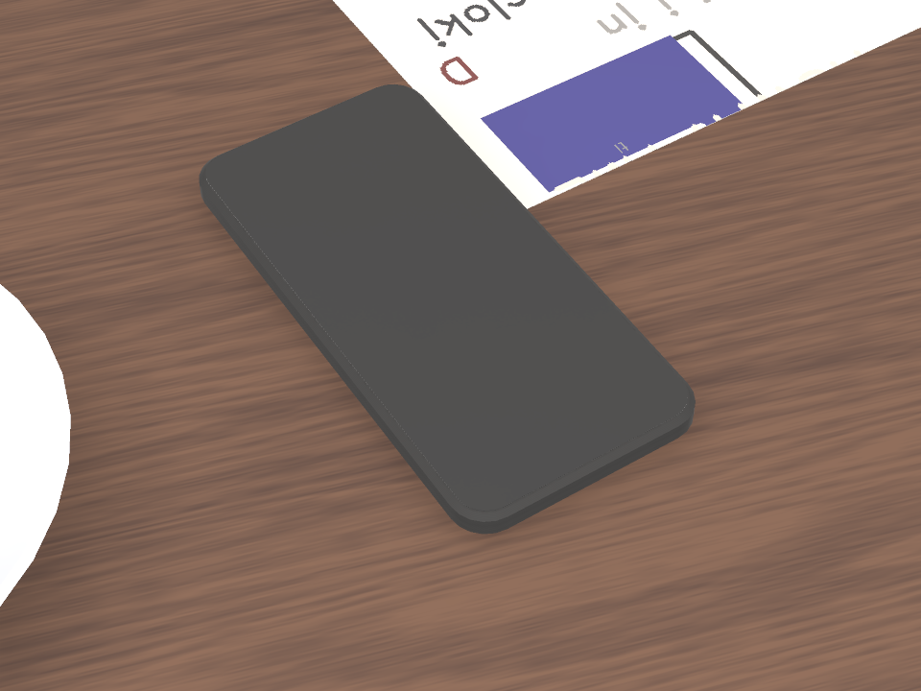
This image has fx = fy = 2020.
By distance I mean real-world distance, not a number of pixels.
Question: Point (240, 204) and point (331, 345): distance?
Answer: roughly 6 cm

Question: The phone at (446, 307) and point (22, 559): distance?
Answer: roughly 13 cm

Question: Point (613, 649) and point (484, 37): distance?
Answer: roughly 21 cm

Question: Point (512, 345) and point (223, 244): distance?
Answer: roughly 9 cm

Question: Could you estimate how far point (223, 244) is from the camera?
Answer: roughly 55 cm

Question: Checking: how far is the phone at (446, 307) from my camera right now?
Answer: roughly 52 cm

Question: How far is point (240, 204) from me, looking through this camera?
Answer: roughly 54 cm

